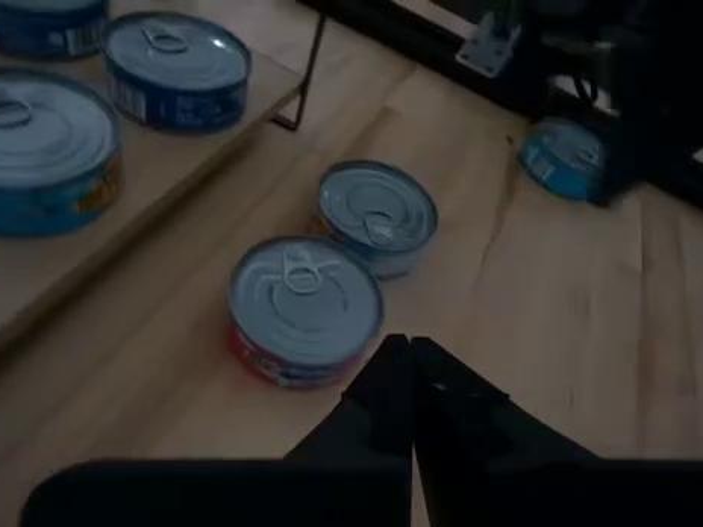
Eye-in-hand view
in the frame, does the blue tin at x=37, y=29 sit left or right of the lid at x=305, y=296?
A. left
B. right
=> A
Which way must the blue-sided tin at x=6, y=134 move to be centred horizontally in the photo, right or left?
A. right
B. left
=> A
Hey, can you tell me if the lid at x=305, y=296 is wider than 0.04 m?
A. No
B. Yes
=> B
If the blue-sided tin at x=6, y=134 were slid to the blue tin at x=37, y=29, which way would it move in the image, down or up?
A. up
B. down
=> A
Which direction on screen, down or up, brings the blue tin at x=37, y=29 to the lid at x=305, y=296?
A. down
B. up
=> A
